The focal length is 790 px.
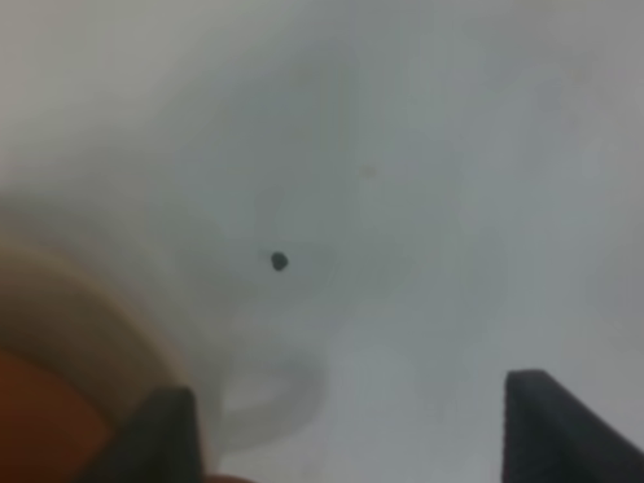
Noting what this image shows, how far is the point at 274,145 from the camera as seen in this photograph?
16.5 cm

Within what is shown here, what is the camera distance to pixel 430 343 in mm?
181

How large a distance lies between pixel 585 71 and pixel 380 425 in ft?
0.298

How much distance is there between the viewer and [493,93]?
168 mm

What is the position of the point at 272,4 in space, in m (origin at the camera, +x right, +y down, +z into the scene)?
(-0.010, -0.048, 0.157)

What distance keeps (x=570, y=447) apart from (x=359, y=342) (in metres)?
0.088

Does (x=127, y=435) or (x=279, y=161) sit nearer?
(x=127, y=435)

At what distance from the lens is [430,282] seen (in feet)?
0.581

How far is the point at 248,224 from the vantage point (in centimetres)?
16.8

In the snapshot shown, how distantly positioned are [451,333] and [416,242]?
23 mm

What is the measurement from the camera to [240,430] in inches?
7.07

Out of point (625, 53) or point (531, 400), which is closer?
point (531, 400)

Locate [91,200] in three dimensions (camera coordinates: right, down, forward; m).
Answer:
(-0.047, -0.009, 0.162)

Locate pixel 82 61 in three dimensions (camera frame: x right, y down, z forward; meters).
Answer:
(-0.047, -0.036, 0.155)

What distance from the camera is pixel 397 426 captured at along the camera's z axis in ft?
0.607

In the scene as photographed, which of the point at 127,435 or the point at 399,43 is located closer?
the point at 127,435

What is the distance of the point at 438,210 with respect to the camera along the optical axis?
173mm

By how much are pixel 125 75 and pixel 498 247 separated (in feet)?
0.289

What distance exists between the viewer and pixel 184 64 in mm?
158

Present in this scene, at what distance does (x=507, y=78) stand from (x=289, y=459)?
0.320 ft
